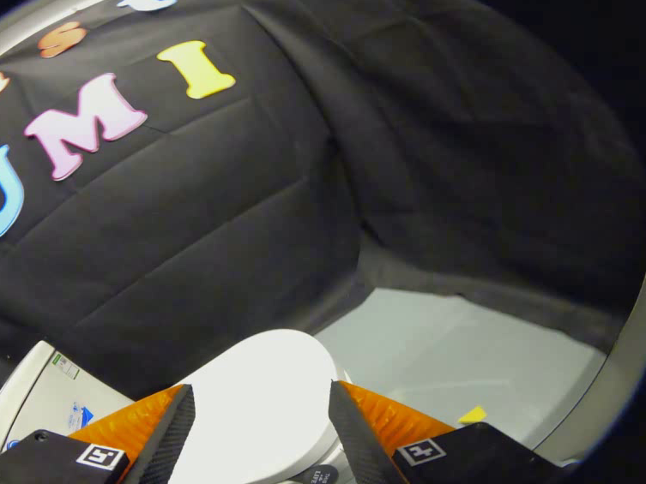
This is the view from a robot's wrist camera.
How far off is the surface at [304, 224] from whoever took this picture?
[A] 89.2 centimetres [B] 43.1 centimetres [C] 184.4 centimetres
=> [A] 89.2 centimetres
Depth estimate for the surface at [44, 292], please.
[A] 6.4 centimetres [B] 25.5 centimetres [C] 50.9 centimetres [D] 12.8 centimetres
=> [C] 50.9 centimetres
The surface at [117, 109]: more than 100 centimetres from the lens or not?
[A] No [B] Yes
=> [A] No
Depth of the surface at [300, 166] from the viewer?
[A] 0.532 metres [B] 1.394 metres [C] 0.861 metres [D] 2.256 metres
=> [C] 0.861 metres
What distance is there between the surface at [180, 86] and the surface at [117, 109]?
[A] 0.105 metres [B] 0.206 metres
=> [B] 0.206 metres
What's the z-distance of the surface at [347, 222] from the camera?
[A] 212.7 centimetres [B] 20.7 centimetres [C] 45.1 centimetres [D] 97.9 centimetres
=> [D] 97.9 centimetres
